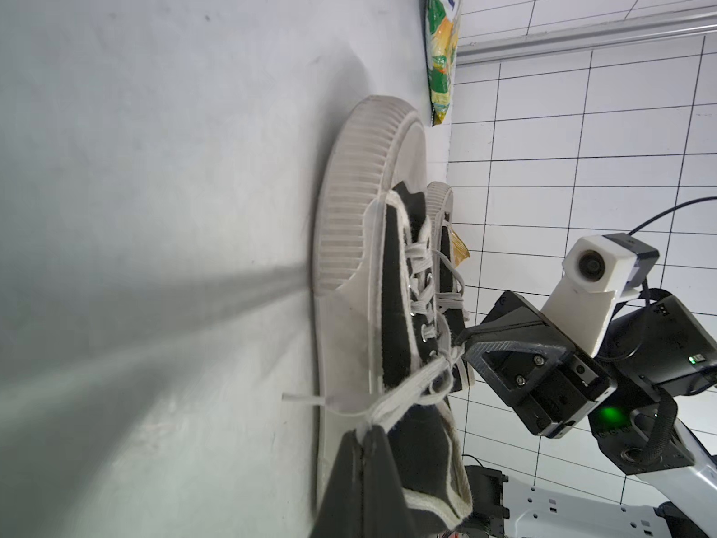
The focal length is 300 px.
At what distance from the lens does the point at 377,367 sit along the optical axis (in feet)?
0.455

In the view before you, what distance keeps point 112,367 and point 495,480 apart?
56.8 cm

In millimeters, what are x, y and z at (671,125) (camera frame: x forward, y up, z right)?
(561, 239, 556)

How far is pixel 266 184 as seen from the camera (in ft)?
0.344

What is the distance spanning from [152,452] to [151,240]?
50 mm

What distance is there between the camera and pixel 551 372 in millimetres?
222

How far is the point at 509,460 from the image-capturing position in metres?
0.740

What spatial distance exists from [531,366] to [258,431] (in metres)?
0.195

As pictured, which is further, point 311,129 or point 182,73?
point 311,129

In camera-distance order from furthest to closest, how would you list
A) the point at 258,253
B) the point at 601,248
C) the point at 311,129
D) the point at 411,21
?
the point at 411,21 → the point at 601,248 → the point at 311,129 → the point at 258,253

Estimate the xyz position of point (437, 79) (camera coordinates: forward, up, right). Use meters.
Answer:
(0.352, 0.202, 0.089)

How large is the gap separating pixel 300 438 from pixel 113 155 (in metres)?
0.137

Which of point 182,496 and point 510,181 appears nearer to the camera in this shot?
point 182,496

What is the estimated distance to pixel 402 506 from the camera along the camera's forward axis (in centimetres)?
6.3

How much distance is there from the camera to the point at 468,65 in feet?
2.174

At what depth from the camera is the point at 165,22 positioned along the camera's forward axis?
0.218 feet

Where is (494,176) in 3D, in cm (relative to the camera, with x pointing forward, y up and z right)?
(67.6, 18.8, 29.6)

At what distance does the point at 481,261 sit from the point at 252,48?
2.276 feet

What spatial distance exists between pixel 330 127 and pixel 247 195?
71mm

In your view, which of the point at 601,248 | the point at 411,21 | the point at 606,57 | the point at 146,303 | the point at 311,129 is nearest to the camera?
the point at 146,303

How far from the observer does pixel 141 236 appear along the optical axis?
0.217ft

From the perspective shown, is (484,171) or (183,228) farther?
(484,171)

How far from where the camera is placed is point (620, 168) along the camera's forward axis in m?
0.596
